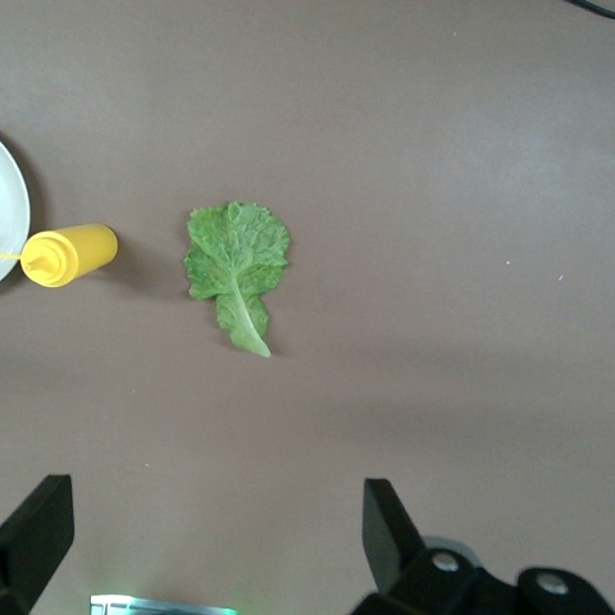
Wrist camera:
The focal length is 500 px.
Measured from the fingertips, the green lettuce leaf is 15.4 in away.
